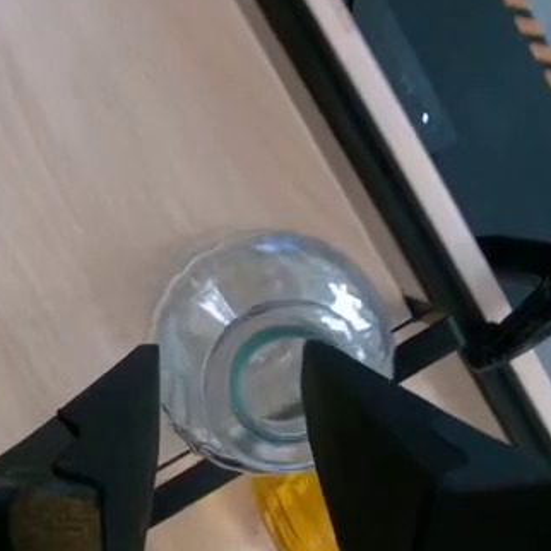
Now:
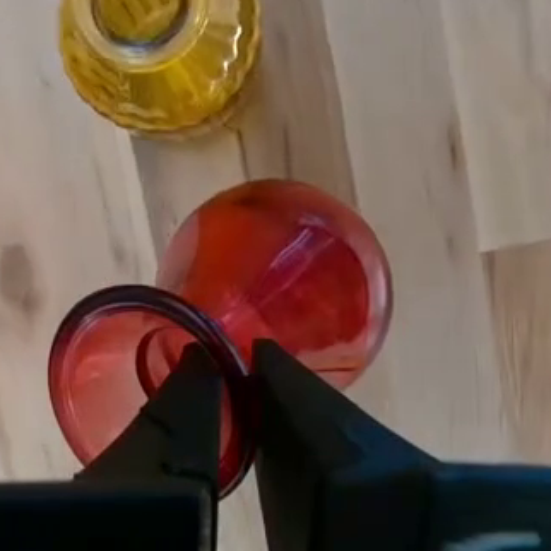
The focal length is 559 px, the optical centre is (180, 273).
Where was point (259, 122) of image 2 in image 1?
out of view
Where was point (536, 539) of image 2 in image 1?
on the gripper
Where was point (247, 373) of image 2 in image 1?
on the gripper
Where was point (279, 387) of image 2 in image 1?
on the gripper
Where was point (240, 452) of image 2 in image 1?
on the gripper
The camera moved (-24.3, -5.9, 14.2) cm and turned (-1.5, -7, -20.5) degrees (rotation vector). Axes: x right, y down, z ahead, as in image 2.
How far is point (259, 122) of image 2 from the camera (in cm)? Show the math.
In image 1: out of view, so can't triangulate
Depth by eye ≈ 23.1 cm
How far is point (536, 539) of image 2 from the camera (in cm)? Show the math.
In image 1: it moves with the camera, so can't triangulate
Depth by eye ≈ 3.6 cm
